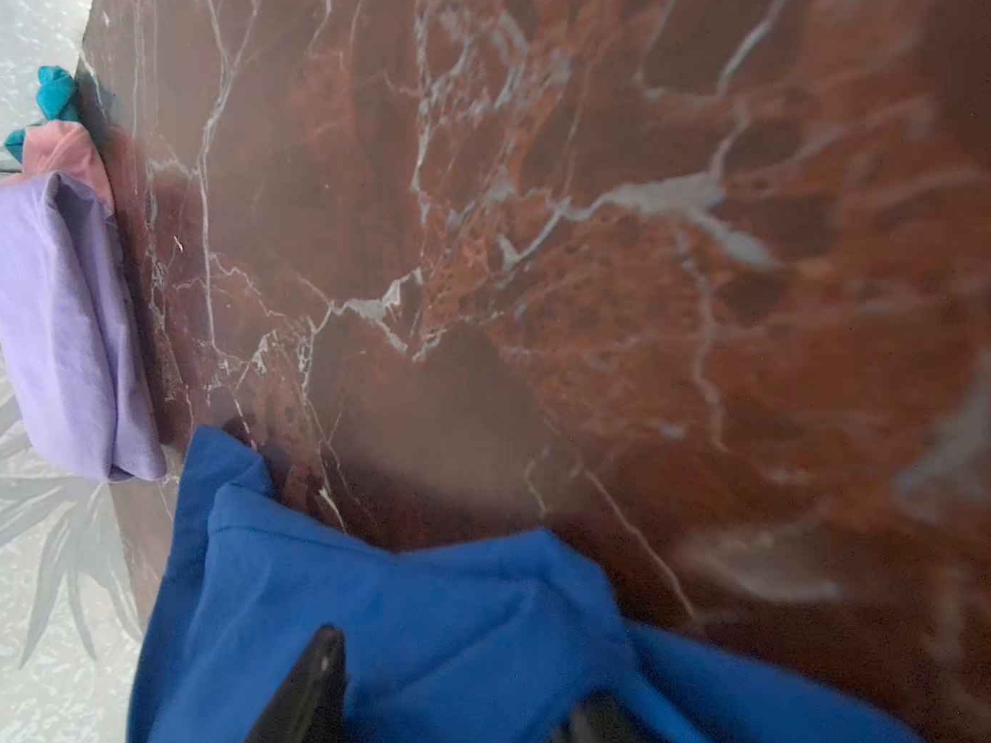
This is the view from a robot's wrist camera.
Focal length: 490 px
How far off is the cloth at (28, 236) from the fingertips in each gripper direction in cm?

left by 24.5 cm, up by 2.2 cm, forward by 24.0 cm

